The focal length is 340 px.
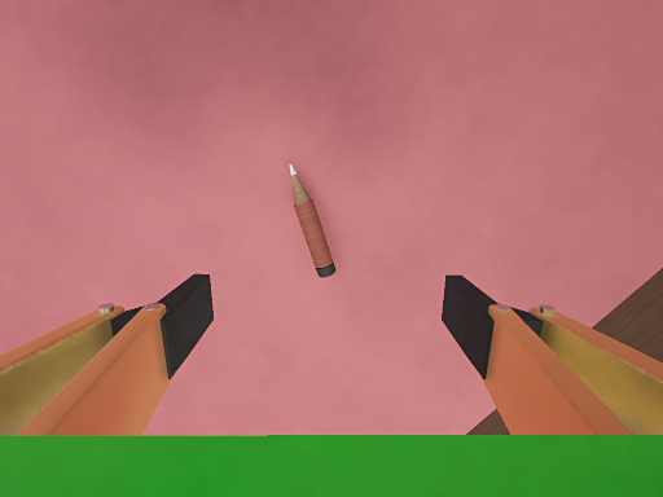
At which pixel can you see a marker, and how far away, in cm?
(311, 228), 24.1 cm

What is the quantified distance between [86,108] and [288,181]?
0.469 ft

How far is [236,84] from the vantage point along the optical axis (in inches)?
8.85

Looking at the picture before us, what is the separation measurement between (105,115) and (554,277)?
354 mm

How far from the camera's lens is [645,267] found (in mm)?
269

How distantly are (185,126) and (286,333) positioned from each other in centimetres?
17.5

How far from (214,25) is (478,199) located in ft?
0.70

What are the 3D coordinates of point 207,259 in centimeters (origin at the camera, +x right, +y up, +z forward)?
(-9.6, -0.9, 26.2)

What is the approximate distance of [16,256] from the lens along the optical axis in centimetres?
26.0

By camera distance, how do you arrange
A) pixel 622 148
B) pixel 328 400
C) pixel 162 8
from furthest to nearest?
pixel 328 400 > pixel 622 148 > pixel 162 8

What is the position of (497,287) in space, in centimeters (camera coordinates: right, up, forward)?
(13.4, -3.2, 27.3)

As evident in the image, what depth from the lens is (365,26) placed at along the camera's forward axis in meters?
0.21

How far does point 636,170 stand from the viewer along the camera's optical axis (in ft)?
0.81

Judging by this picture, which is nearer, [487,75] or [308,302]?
[487,75]

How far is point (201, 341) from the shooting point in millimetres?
284

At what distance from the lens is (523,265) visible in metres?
0.27

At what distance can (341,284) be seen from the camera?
0.886 ft

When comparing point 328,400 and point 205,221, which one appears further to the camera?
point 328,400
